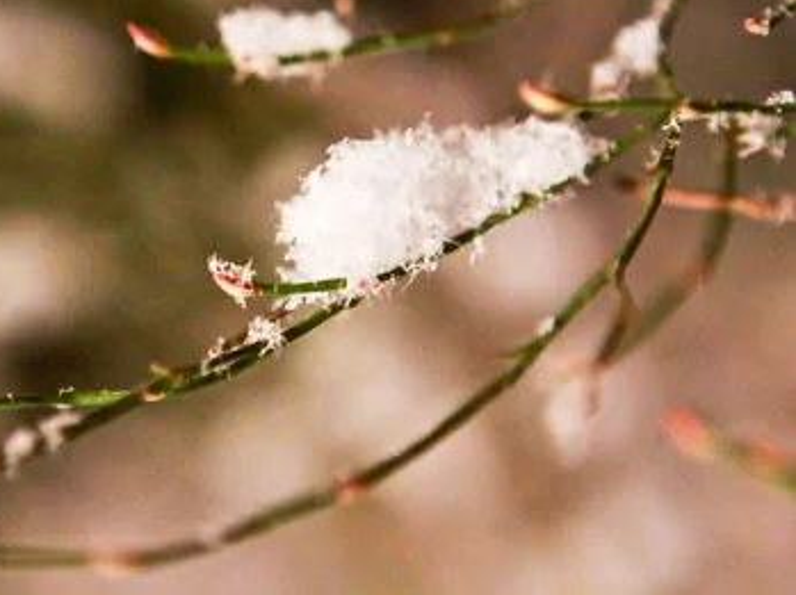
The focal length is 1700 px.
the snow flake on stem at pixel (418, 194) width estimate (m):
0.008
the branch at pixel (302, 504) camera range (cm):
12.4
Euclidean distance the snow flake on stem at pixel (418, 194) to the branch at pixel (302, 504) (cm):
2.8
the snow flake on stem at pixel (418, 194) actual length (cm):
2.1
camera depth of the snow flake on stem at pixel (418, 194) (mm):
108
